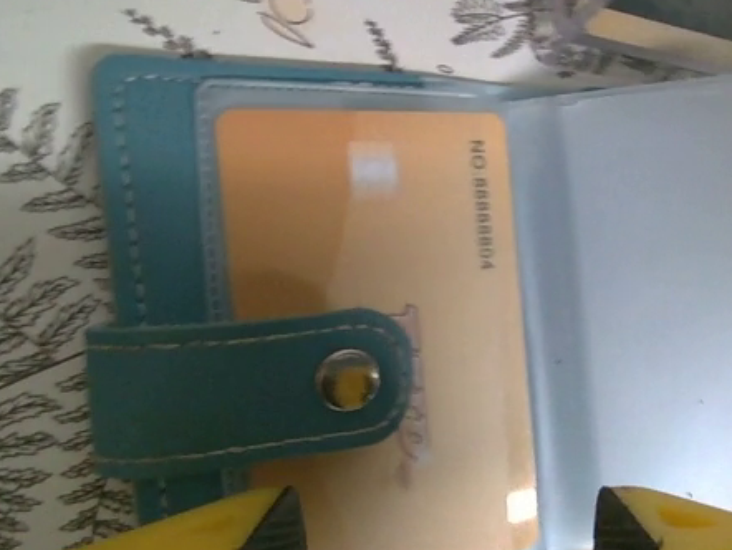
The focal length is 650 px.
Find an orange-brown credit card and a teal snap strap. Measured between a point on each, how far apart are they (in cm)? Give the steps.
Orange-brown credit card: at (350, 247), depth: about 11.3 cm
Teal snap strap: at (234, 388), depth: about 9.4 cm
Gap across the image: about 2.6 cm
Depth gap = 11.3 - 9.4 = 1.9 cm
Straight-line distance = sqrt(gap across the image^2 + depth gap^2) = sqrt(2.6^2 + 1.9^2) = 3.2 cm
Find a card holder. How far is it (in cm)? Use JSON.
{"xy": [681, 297], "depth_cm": 14.5}
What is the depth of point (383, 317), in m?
0.101
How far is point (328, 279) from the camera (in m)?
0.111
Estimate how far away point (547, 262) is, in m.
0.131
